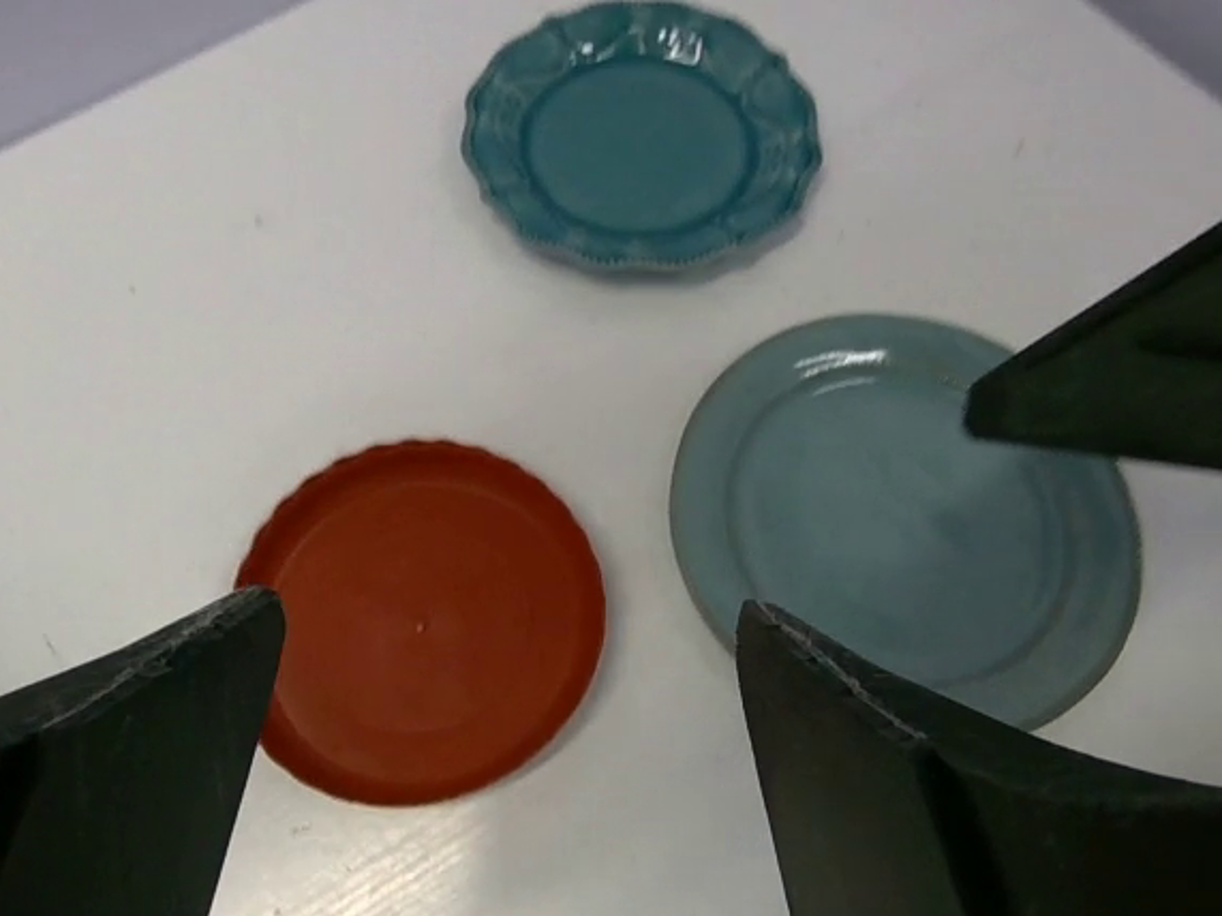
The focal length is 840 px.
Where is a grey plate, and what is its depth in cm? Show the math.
Position in the image: (972, 566)
Endpoints: (684, 439), (1138, 571)
Span in pixels = sqrt((1138 - 684)^2 + (571 - 439)^2) = 473 px
Actual span ≈ 22.0 cm
Depth = focal length * actual span / span in pixels = 840 * 22.0 / 473 = 39.1 cm
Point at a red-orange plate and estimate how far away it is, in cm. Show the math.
Position in the image: (439, 583)
Endpoints: (398, 444), (454, 794)
Span in pixels = sqrt((454 - 398)^2 + (794 - 444)^2) = 354 px
Actual span ≈ 17.0 cm
Depth = focal length * actual span / span in pixels = 840 * 17.0 / 354 = 40.3 cm
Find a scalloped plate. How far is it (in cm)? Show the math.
Position in the image: (645, 138)
Endpoints: (465, 135), (816, 135)
Span in pixels = 816 - 465 = 351 px
Actual span ≈ 20.3 cm
Depth = focal length * actual span / span in pixels = 840 * 20.3 / 351 = 48.6 cm
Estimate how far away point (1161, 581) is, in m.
0.403
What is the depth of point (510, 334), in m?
0.462
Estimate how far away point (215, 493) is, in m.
0.433
